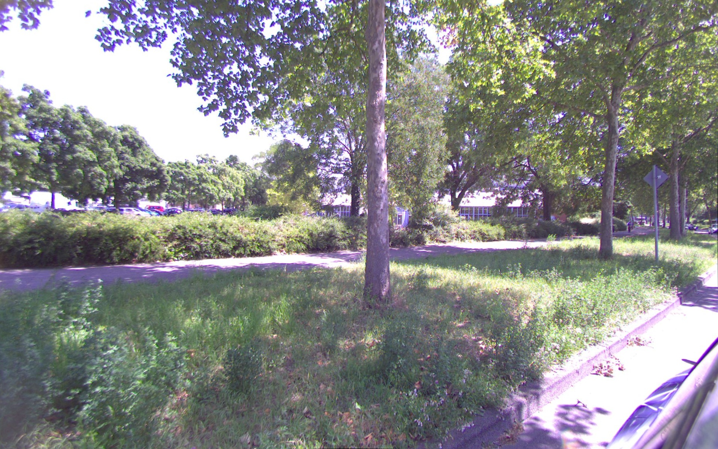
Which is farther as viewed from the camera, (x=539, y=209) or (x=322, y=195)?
(x=539, y=209)

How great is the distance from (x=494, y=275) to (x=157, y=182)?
38461 millimetres

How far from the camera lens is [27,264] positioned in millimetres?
9053

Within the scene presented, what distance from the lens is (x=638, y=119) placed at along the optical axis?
53.5ft

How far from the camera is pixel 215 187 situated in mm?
56038

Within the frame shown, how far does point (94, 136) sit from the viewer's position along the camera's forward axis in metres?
29.6

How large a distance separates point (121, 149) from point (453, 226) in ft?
104

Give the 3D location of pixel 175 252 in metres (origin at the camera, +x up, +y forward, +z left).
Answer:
(-0.89, 10.71, 5.15)

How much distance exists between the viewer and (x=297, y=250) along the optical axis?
43.6 feet

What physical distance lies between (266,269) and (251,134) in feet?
12.6

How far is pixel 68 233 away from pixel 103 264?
1.07 meters

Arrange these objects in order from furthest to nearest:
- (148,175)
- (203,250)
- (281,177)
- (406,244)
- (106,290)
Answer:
(148,175), (281,177), (406,244), (203,250), (106,290)

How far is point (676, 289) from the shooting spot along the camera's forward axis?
670 cm

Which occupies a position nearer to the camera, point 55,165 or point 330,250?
point 330,250

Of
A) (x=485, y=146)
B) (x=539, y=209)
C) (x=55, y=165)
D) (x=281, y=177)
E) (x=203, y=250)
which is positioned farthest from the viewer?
(x=539, y=209)

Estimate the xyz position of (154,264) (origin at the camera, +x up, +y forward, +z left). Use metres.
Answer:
(-1.13, 9.90, 5.32)

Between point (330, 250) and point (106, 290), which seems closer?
point (106, 290)

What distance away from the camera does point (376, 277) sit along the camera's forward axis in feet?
26.1

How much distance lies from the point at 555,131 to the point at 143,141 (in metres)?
36.6

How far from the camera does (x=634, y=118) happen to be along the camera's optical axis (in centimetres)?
1668

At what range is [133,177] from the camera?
129 ft

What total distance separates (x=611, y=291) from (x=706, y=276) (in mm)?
5448

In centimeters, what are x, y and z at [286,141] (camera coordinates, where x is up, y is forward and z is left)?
(472, 2309, 424)
